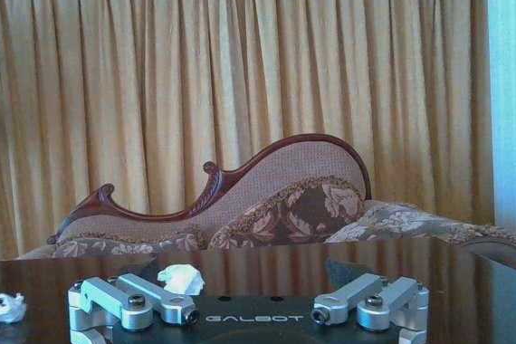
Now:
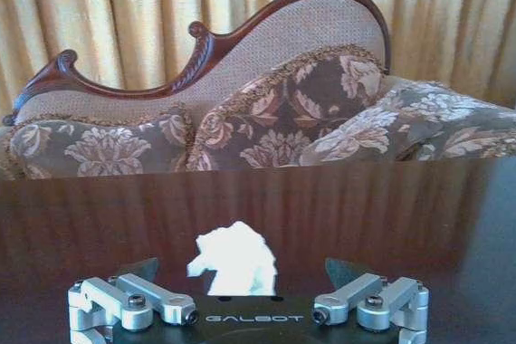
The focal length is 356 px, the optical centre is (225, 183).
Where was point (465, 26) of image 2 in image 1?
[438, 160]
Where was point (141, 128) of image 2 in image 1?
[161, 244]
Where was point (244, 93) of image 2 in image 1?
[247, 215]
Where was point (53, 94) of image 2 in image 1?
[92, 218]
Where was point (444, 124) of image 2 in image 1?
[403, 233]
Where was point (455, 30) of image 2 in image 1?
[429, 163]
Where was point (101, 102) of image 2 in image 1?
[130, 225]
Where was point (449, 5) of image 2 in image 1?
[419, 144]
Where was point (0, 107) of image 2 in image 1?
[45, 231]
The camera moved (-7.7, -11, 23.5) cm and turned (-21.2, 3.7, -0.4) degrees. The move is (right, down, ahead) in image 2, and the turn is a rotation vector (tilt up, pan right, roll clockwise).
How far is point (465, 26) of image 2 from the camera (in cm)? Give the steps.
In image 1: (438, 160)
Lens distortion: small
With the camera's turn undone = (438, 160) rotated by (21.2, -3.7, 0.4) degrees = (427, 23)
Shift in x = 427 - 465 = -38 px
Pixels from centre = 427 - 225 = 202 px
Depth = (focal length × move right - pixels from centre × move ahead) / shift = (356 × (-7.7) - 202 × 23.5) / (-38) = (-2741.2 - 4747) / (-38) = -7488.2 / (-38) = 197.1 cm
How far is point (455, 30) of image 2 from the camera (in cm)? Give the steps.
In image 1: (429, 163)
Lens distortion: small
With the camera's turn undone = (429, 163) rotated by (21.2, -3.7, 0.4) degrees = (417, 26)
Shift in x = 417 - 455 = -38 px
Pixels from centre = 417 - 225 = 192 px
Depth = (focal length × move right - pixels from centre × move ahead) / shift = (356 × (-7.7) - 192 × 23.5) / (-38) = (-2741.2 - 4512) / (-38) = -7253.2 / (-38) = 190.9 cm
